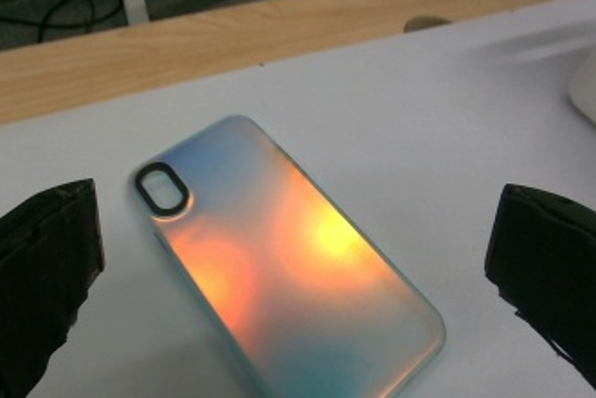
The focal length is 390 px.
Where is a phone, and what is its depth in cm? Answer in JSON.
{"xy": [332, 328], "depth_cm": 15.7}
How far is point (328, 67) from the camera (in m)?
0.250
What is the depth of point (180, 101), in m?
0.230
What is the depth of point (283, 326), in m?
0.156
